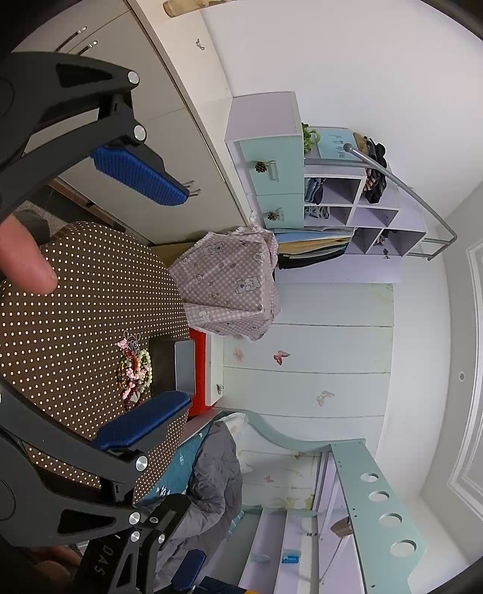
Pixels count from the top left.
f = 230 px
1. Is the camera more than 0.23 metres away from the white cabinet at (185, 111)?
yes
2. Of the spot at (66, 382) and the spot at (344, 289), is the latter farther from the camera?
yes
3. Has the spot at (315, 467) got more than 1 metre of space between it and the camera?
yes
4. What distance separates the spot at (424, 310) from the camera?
1.63 metres
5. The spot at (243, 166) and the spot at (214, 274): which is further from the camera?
the spot at (214, 274)
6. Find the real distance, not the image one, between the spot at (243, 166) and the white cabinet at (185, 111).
0.41 metres
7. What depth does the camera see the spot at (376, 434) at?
1.54 metres
